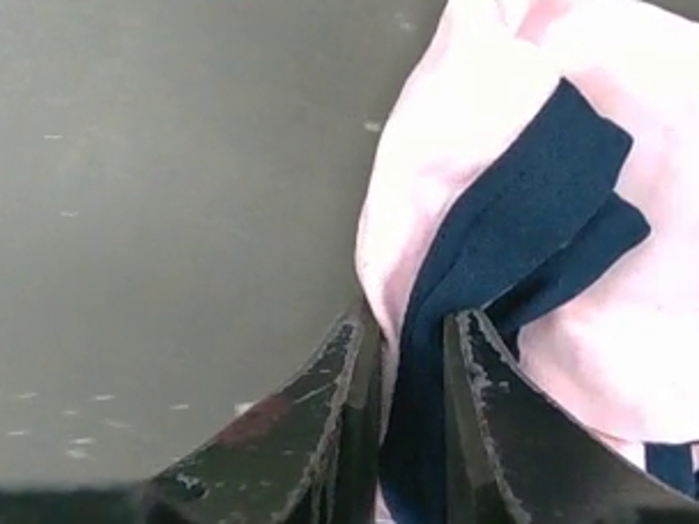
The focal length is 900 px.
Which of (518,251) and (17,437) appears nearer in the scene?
(518,251)

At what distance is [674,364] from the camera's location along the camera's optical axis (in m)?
0.152

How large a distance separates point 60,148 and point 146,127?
0.013 meters

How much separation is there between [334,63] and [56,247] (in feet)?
0.173

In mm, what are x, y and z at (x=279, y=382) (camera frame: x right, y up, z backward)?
(-12, -21, -162)

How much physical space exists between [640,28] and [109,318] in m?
0.099

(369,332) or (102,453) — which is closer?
(369,332)

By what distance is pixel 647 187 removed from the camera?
144mm

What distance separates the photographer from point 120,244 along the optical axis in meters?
0.149

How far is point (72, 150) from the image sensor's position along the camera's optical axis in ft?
0.465

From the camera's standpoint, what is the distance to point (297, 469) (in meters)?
0.082

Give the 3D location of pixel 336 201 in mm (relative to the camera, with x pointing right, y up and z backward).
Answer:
(-2, 10, -150)

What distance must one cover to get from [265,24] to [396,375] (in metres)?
0.057

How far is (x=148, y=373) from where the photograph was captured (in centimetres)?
15.8

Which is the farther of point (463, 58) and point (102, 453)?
point (102, 453)

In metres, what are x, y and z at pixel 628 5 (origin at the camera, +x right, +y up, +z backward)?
(0.046, 0.042, -0.141)

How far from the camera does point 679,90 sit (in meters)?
0.143

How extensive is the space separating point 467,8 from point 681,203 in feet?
0.158

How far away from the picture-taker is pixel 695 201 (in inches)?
5.73

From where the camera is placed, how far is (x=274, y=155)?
0.146 m
